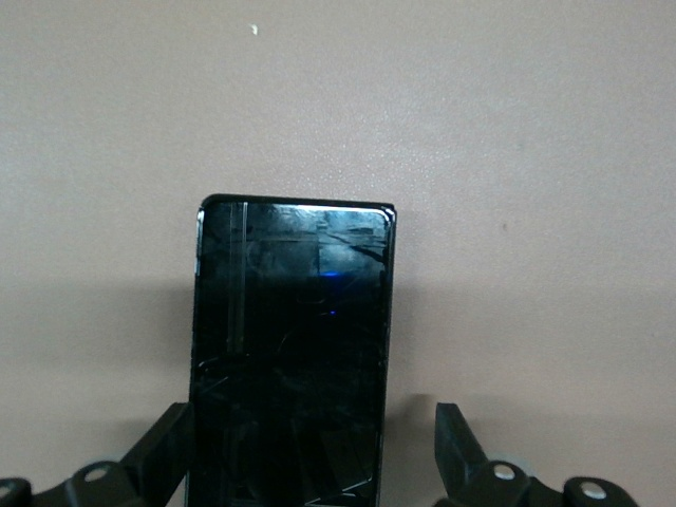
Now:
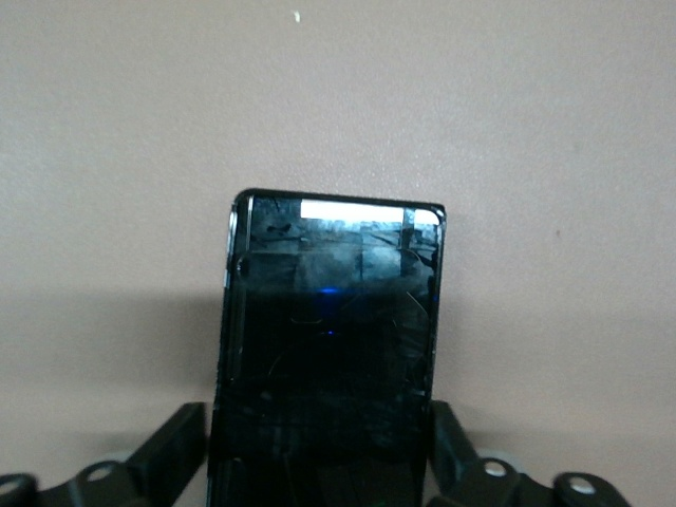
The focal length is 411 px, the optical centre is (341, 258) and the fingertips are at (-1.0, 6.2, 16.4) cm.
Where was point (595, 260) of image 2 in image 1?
[539, 250]
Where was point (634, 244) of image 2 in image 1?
[575, 235]
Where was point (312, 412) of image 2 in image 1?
[278, 397]
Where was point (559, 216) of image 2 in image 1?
[505, 210]
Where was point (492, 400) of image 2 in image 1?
[446, 382]
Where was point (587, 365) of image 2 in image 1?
[534, 348]
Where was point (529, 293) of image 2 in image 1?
[479, 282]
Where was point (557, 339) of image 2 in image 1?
[505, 324]
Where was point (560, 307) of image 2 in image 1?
[507, 295]
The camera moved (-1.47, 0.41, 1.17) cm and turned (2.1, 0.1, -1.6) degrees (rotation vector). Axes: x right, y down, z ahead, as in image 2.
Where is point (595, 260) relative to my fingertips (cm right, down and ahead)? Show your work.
Match in image 1: (539, 250)
Lens distortion: small
Corrected for the turn = (539, 250) rotated by (-2.1, -0.1, 1.6) degrees = (538, 271)
Shift in x = 538 - 595 = -57 px
Pixels from centre = 538 - 341 = 197 px
Depth = (focal length · move right - pixels from centre · move ahead) / shift = (411 · (-1.47) - 197 · 1.17) / (-57) = (-604.17 - 230.49) / (-57) = -834.66 / (-57) = 14.6 cm
Right of the camera = (x - centre x) · depth / focal length = (595 - 341) · 14.6 / 411 = 9.0 cm
Down from the camera = (y - centre y) · depth / focal length = (260 - 258) · 14.6 / 411 = 0.1 cm
Offset = (right, down, depth) - fingertips = (9.0, 0.1, 14.6) - (-1.0, 6.2, 16.4) = (10.0, -6.1, -1.8) cm
If I closed now, would that point be between the fingertips? no
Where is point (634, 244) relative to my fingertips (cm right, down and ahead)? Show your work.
Match in image 1: (575, 235)
Lens distortion: small
Corrected for the turn = (575, 235) rotated by (-2.1, -0.1, 1.6) degrees = (574, 257)
Shift in x = 574 - 634 = -60 px
Pixels from centre = 574 - 341 = 233 px
Depth = (focal length · move right - pixels from centre · move ahead) / shift = (411 · (-1.47) - 233 · 1.17) / (-60) = (-604.17 - 272.61) / (-60) = -876.78 / (-60) = 14.6 cm
Right of the camera = (x - centre x) · depth / focal length = (634 - 341) · 14.6 / 411 = 10.4 cm
Down from the camera = (y - centre y) · depth / focal length = (244 - 258) · 14.6 / 411 = -0.5 cm
Offset = (right, down, depth) - fingertips = (10.4, -0.5, 14.6) - (-1.0, 6.2, 16.4) = (11.4, -6.7, -1.8) cm
If I closed now, would that point be between the fingertips? no
